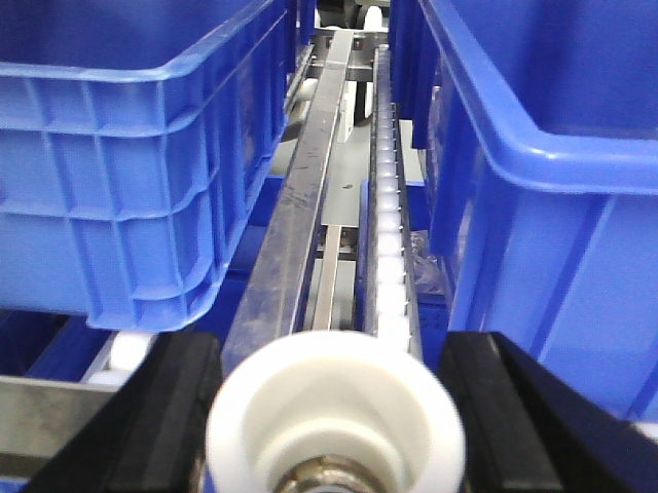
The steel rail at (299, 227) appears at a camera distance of 40.5 cm.
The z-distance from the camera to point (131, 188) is 27.3 cm.
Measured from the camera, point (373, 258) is 39.6 cm away.
